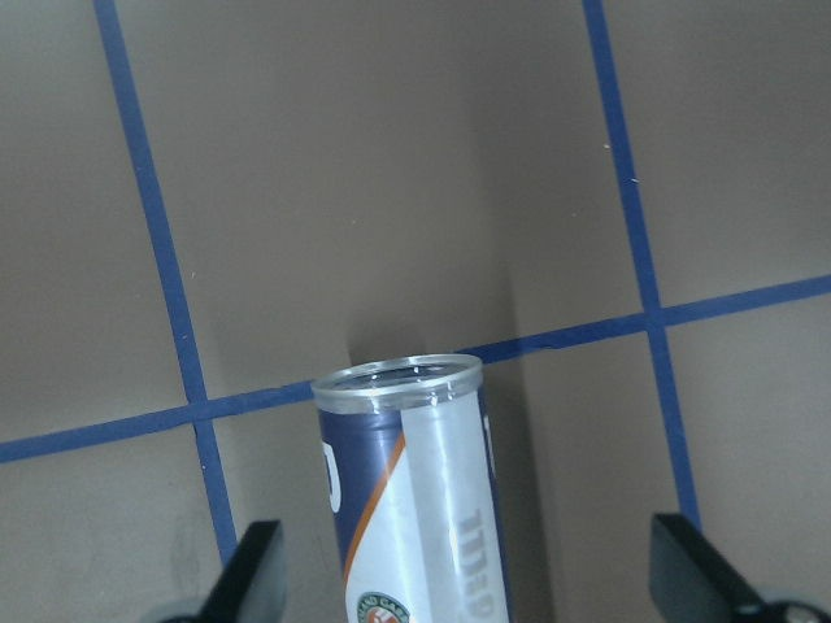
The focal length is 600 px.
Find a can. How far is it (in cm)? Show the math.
Position in the image: (408, 453)
Edges: (331, 506), (494, 485)
Apparent size = √((494 - 331)² + (506 - 485)²) = 164 px
Physical size ≈ 7.0 cm
Distance from the camera = focal length × physical size / apparent size = 600 × 7.0 / 164 = 25.6 cm
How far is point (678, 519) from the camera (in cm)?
13.9
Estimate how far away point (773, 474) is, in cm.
31.9
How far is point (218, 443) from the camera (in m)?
0.303
